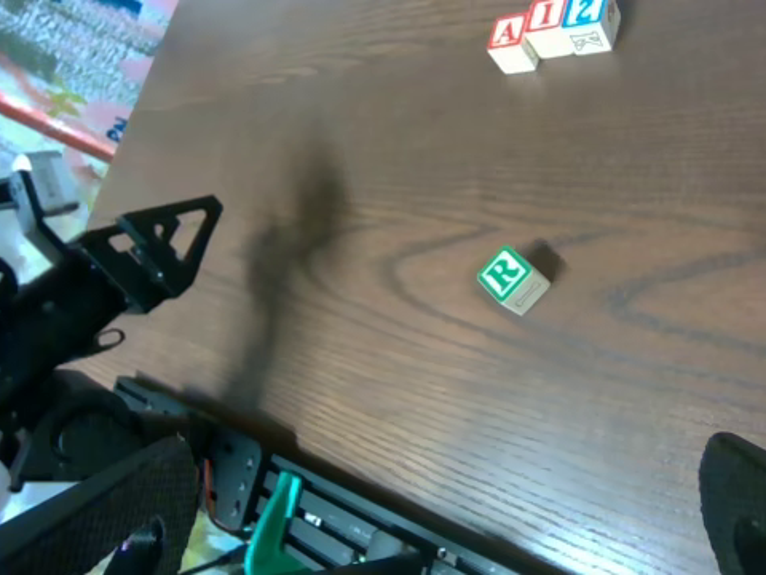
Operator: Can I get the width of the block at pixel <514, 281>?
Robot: Edge to edge, the block at pixel <514, 281> spans 4.1 centimeters.
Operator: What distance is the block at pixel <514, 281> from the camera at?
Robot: In this image, the depth of the block at pixel <514, 281> is roughly 32.5 centimeters.
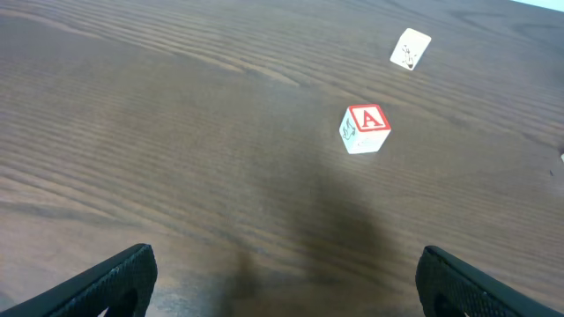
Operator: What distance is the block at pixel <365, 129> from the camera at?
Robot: In this image, the depth of the block at pixel <365, 129> is roughly 23.1 centimeters.
